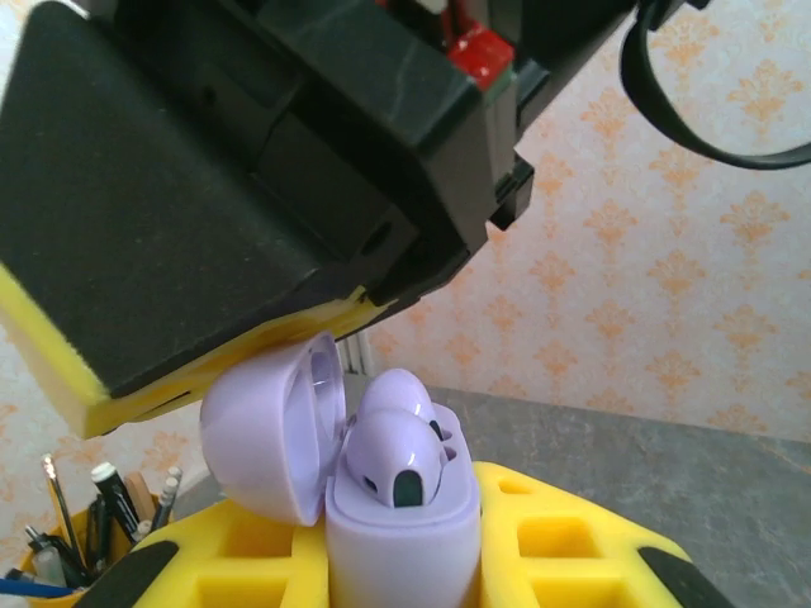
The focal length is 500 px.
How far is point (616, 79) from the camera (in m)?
0.536
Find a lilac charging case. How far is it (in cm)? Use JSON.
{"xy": [404, 540], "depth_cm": 5.5}
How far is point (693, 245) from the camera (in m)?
0.548
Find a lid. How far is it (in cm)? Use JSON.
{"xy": [273, 424], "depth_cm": 5.8}
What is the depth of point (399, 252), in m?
0.079
